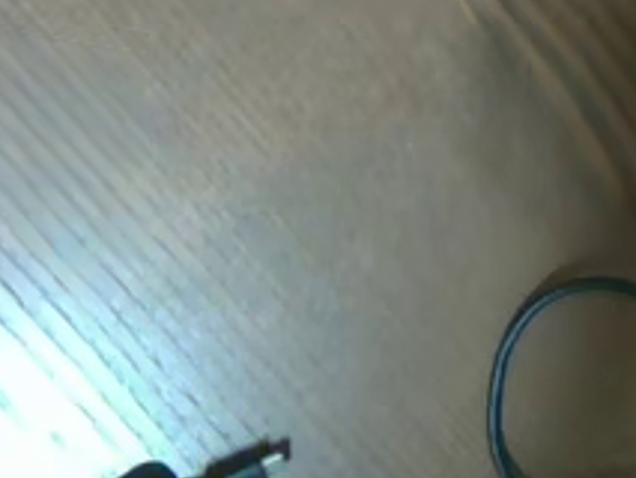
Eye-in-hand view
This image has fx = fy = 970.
From where this photo was taken, how far away is point column 524, row 198, in centimetres?
Answer:
33.1
From point column 431, row 171, how far is point column 622, row 109, in centimetres?
Answer:
7.2
Give the 3D distance separating point column 521, row 22 and point column 461, row 79. In centimetres, please.
Answer:
2.9
How much distance lies between point column 524, row 198 and point column 312, row 434, point to point, in centimetres?
Answer:
10.6
depth from camera for point column 521, row 22
In centimetres, please.
Answer:
32.8
Point column 461, row 79 is how far from the camera, in centimetres?
Answer:
32.8
